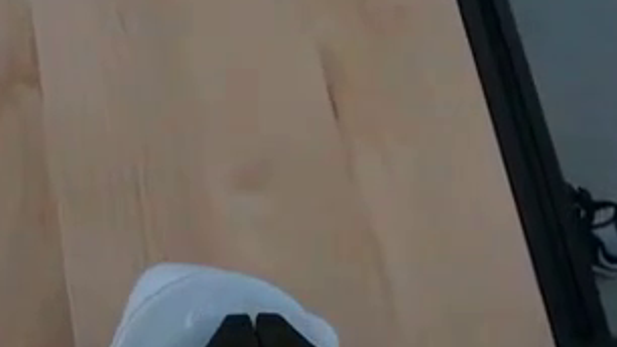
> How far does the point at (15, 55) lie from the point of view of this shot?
Maybe 0.150m.
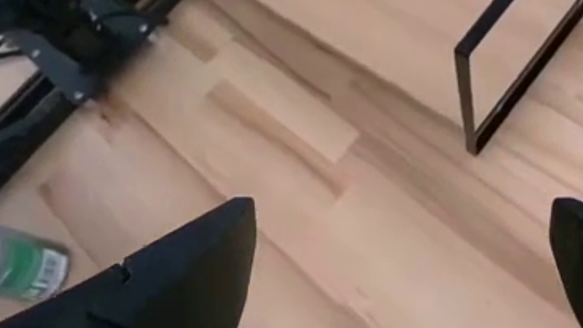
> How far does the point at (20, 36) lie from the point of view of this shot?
Maybe 0.712m.
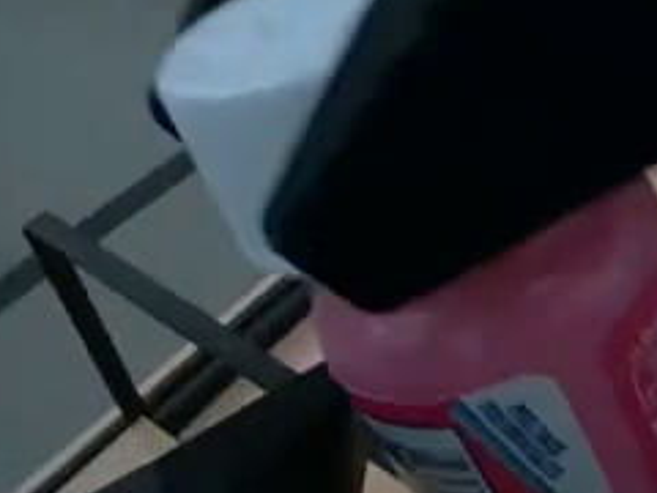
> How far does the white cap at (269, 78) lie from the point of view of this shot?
Maybe 0.066m.
